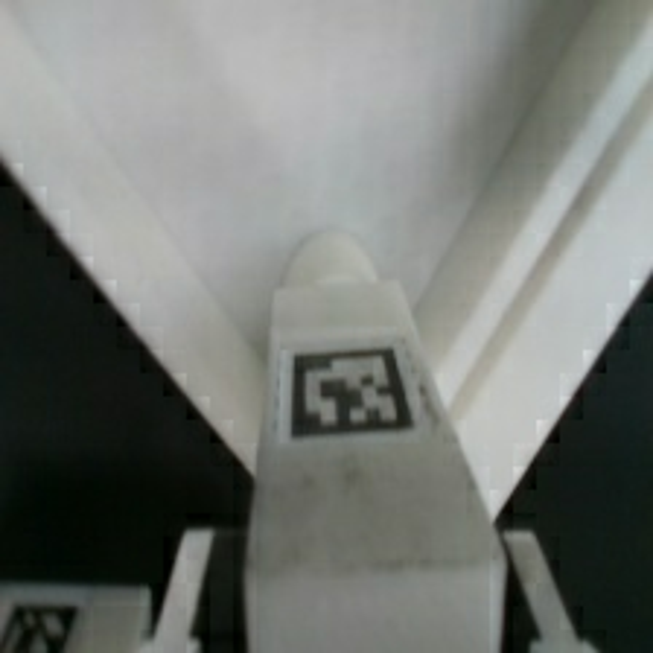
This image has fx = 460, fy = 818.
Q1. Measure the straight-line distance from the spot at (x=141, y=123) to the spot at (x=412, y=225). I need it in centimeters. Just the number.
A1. 7.9

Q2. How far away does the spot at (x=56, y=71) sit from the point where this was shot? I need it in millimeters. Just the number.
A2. 122

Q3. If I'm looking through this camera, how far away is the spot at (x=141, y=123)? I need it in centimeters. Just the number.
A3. 12.6

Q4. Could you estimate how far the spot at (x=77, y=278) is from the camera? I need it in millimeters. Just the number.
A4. 136

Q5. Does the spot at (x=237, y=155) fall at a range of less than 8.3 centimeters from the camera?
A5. No.

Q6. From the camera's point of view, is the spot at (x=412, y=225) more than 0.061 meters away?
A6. Yes.

